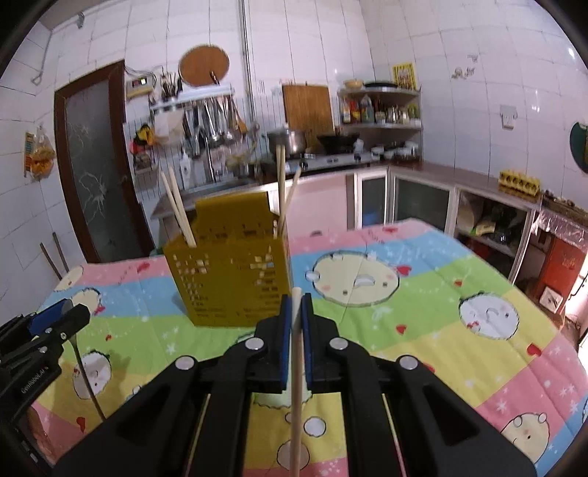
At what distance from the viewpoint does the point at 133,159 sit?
1181 millimetres

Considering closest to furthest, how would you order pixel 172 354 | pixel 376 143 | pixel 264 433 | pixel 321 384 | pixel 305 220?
pixel 321 384 → pixel 264 433 → pixel 172 354 → pixel 305 220 → pixel 376 143

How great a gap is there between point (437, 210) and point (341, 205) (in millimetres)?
645

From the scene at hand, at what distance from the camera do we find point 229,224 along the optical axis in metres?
0.311

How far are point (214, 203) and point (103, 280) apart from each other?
0.411 metres

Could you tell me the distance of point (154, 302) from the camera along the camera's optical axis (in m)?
0.340

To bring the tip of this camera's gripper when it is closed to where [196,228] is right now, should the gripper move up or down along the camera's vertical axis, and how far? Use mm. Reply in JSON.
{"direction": "up", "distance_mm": 55}

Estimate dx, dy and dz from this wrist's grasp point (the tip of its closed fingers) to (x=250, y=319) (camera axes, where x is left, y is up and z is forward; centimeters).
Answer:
(6.0, -6.8, 15.6)

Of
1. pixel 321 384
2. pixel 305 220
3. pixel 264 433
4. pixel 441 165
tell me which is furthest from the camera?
pixel 441 165

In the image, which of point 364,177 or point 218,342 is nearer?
point 218,342

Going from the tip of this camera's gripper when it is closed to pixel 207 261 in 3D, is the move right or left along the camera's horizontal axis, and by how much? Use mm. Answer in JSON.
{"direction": "left", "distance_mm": 102}

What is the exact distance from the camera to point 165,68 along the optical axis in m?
1.031

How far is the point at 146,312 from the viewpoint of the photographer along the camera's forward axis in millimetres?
317

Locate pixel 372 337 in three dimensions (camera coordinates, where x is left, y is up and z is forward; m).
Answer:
(-0.094, -0.116, 0.245)

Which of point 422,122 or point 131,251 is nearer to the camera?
point 131,251

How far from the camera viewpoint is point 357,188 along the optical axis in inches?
55.80

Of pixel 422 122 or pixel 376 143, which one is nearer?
pixel 422 122

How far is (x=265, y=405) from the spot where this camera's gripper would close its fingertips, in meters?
0.144

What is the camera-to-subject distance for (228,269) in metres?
0.254

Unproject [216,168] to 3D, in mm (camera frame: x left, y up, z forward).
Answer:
(548, 506, 1470)

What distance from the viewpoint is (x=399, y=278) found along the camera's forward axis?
0.332m

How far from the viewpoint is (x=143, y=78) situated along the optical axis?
0.974 m

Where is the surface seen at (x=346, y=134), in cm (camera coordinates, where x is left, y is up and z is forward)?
(-35.6, 73.2, 140.1)

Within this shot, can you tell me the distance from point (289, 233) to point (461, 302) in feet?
3.796

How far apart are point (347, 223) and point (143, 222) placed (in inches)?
58.74

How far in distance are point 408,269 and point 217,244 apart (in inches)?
11.91

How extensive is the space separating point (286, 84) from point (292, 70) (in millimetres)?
152
